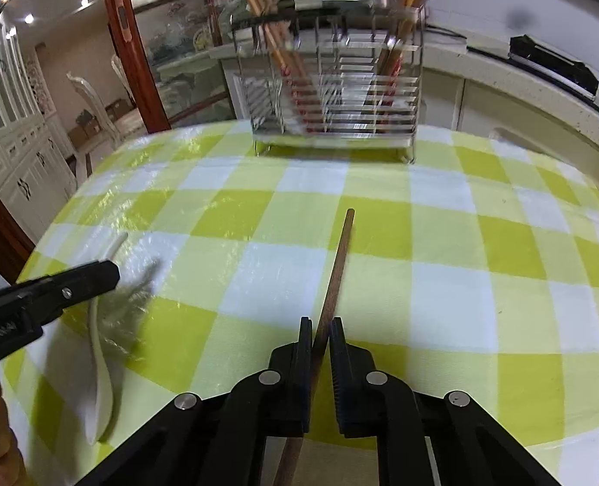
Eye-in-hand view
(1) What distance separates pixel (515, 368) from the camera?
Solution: 10.2 centimeters
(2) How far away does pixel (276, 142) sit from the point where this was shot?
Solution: 23.9 centimeters
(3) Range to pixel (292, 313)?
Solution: 15.0 centimeters
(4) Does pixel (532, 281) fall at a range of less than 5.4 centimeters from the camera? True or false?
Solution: false
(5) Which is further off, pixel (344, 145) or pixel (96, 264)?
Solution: pixel (344, 145)
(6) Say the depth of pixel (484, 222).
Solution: 17.3 centimeters
